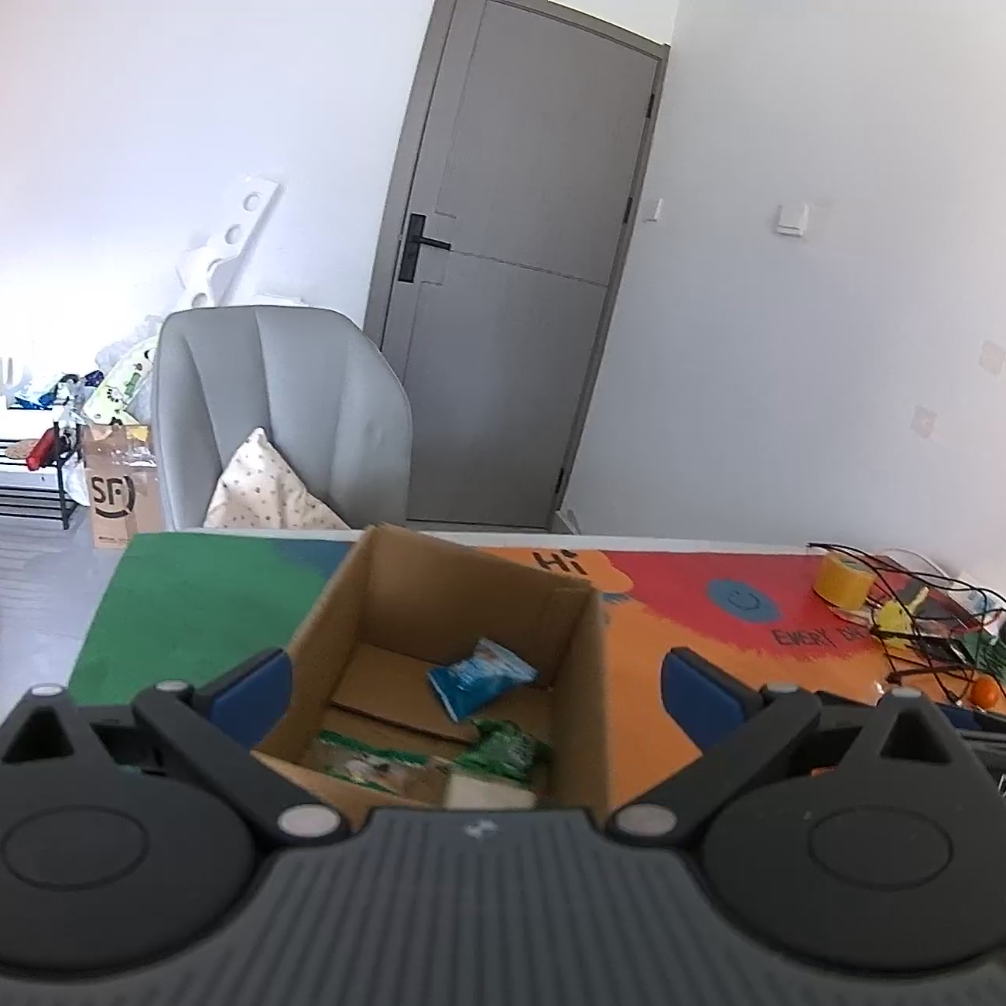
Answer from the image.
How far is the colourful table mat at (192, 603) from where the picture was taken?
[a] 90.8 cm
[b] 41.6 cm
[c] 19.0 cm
b
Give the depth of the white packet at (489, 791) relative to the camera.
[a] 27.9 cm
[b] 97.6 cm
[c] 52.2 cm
a
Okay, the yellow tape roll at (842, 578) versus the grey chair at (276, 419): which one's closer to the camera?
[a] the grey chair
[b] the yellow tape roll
b
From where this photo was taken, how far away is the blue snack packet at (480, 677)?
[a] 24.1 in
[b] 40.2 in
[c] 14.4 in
c
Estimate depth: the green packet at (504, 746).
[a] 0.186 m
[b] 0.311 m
b
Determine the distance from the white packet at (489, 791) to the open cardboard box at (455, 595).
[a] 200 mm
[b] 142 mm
b
